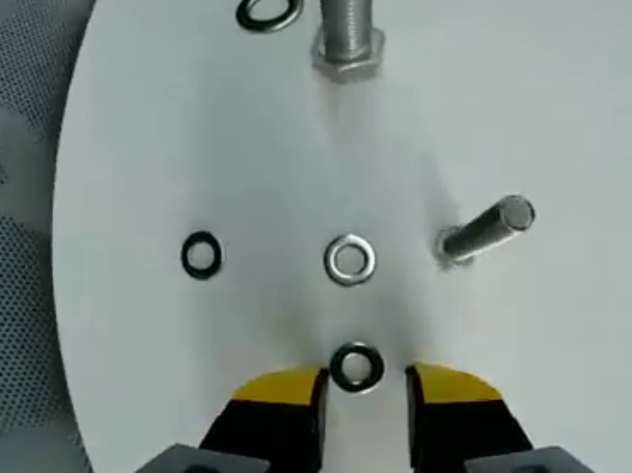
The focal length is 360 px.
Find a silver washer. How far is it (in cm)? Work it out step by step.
Location: (350, 259)
Opposite edges: (324, 261), (375, 261)
Apparent size = 375 - 324 = 51 px
Real size ~ 1.9 cm
Depth = focal length * real size / apparent size = 360 * 1.9 / 51 = 13.4 cm
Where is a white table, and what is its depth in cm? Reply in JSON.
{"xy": [598, 56], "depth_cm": 15.7}
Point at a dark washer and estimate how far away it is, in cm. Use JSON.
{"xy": [356, 368], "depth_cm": 12.5}
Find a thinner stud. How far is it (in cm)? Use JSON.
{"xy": [488, 230], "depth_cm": 8.7}
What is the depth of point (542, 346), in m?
0.124
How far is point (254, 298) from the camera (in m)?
0.132
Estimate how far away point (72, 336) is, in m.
0.129
